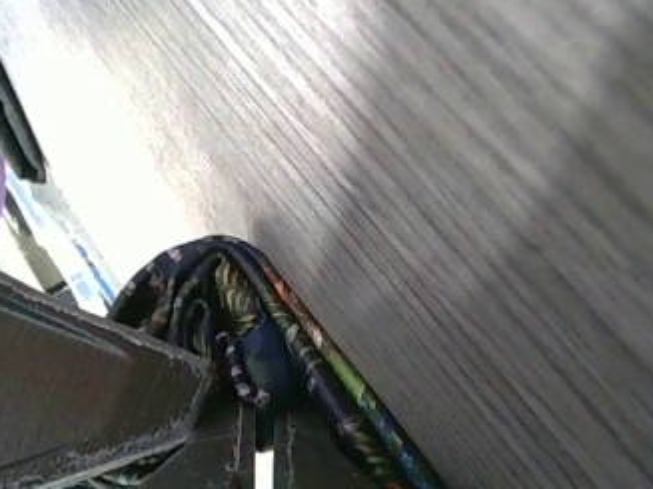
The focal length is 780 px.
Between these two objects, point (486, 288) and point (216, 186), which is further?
point (216, 186)

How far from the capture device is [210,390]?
0.124m

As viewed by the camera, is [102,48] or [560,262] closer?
[560,262]

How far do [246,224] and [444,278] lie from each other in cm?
5.8

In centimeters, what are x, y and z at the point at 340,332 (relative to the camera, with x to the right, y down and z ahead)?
(0.2, 1.3, 11.7)

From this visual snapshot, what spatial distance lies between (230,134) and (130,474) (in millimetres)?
54

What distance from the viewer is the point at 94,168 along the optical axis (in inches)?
9.97

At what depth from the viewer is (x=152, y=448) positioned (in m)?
0.112

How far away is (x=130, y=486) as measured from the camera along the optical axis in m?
0.115

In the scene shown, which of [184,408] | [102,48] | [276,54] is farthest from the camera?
[102,48]

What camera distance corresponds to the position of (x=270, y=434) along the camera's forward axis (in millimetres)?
123

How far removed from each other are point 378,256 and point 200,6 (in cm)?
3.8

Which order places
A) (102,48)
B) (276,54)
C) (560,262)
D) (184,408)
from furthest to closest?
1. (102,48)
2. (184,408)
3. (276,54)
4. (560,262)

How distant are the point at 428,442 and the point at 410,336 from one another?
0.023 meters

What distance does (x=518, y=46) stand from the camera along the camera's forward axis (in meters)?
0.053

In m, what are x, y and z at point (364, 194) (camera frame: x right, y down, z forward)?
(0.004, -0.005, 0.086)

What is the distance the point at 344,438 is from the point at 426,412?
17 mm

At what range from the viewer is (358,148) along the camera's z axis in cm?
8.1

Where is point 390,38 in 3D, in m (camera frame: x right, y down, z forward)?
(0.005, -0.017, 0.066)

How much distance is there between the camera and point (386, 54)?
0.223ft

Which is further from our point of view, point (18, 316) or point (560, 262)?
point (18, 316)

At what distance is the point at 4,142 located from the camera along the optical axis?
38.2 centimetres

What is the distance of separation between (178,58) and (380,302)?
0.049 metres
